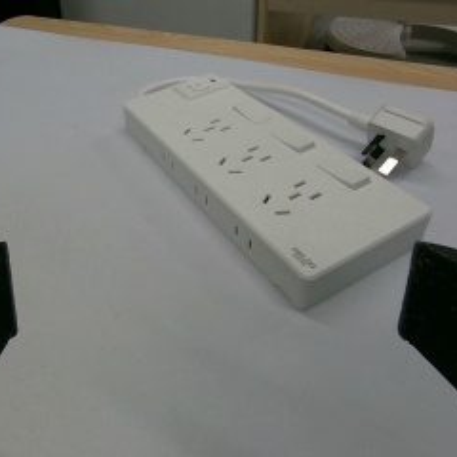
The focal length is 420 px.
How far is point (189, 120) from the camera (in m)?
0.298
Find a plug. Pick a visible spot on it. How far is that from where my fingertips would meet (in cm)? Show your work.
Where the fingertips would meet: at (201, 252), depth ≈ 11.2 cm
Plug: at (400, 128), depth ≈ 25.5 cm
Forward = object depth − fingertip depth = 25.5 − 11.2 = 14.3 cm
Right of the fingertips ≈ 13.5 cm
Down from the fingertips ≈ -6.8 cm
Total distance = √(forward² + right² + down²) = √(14.3² + 13.5² + (-6.8)²) = 20.8 cm
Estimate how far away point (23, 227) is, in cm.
27.0
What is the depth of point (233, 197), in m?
0.235
